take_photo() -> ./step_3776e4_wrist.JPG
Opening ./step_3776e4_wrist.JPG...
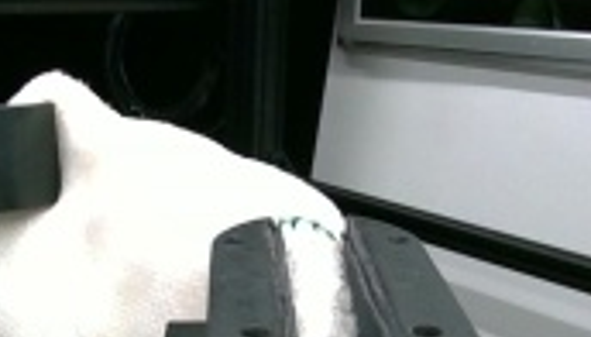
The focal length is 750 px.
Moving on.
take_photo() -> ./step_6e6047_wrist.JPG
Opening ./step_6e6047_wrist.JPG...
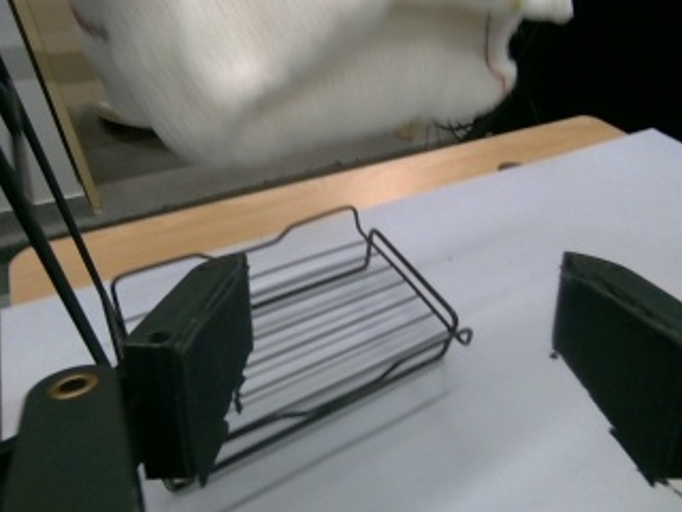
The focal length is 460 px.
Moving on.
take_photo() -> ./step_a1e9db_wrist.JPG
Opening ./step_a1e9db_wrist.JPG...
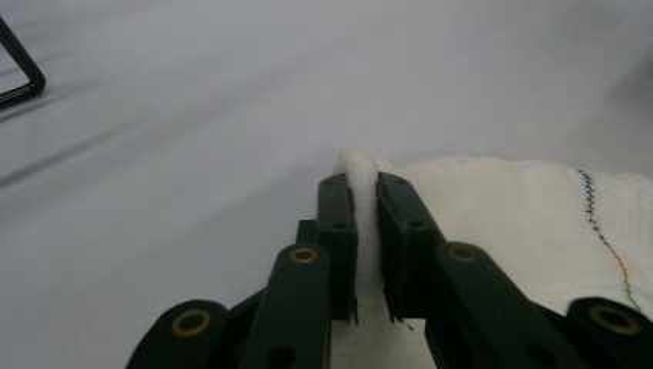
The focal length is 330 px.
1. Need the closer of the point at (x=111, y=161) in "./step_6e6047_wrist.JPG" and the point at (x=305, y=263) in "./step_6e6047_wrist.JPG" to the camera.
point at (x=305, y=263) in "./step_6e6047_wrist.JPG"
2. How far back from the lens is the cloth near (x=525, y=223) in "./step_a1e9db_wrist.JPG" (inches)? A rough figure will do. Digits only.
4
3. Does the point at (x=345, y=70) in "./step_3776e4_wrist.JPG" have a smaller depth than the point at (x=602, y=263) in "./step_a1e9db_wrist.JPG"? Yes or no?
No
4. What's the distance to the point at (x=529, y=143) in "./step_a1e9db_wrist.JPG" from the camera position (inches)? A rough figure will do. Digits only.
6
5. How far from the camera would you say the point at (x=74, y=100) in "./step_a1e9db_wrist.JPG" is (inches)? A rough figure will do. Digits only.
4
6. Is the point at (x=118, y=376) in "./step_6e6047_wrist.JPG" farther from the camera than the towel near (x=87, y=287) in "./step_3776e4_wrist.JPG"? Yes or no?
No
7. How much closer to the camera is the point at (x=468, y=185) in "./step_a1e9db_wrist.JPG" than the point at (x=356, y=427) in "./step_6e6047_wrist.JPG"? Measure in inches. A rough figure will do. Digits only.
8
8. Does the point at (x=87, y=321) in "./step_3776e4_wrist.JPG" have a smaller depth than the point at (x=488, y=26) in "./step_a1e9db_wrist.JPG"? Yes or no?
Yes
